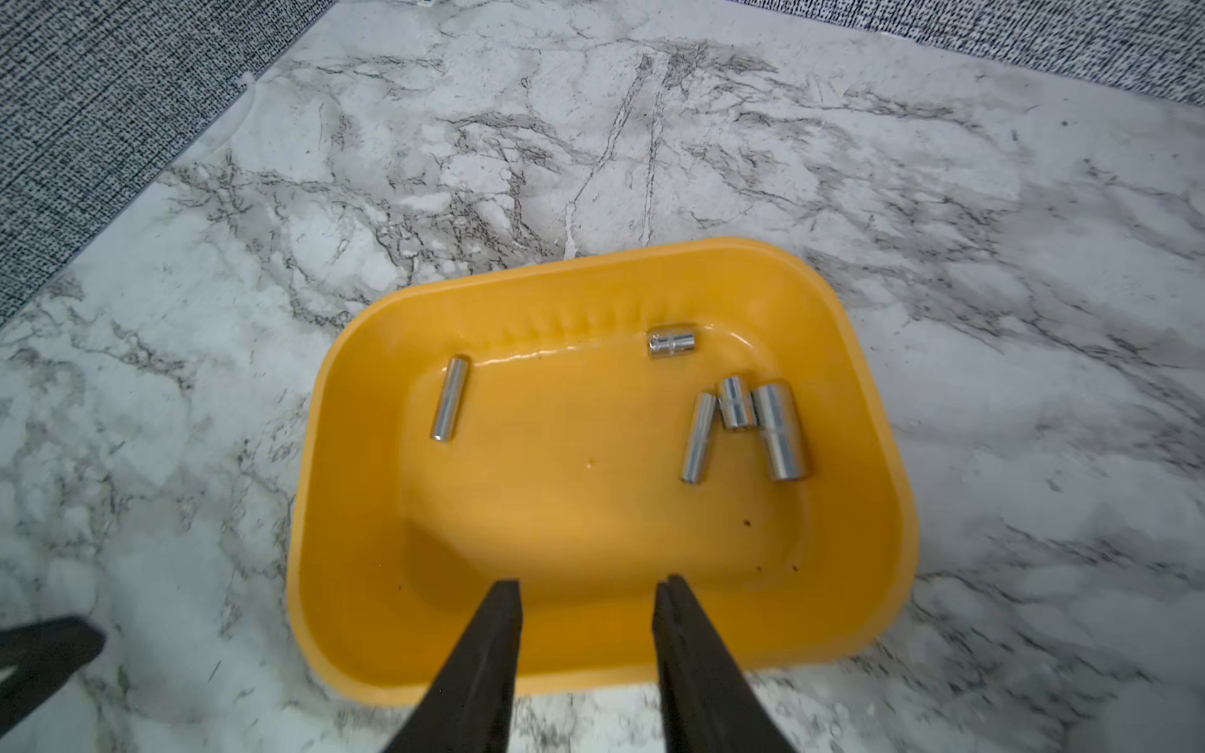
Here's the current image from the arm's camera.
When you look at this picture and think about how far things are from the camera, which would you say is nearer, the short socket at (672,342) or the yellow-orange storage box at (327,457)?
Pretty sure it's the yellow-orange storage box.

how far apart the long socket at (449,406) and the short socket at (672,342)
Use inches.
approx 5.2 inches

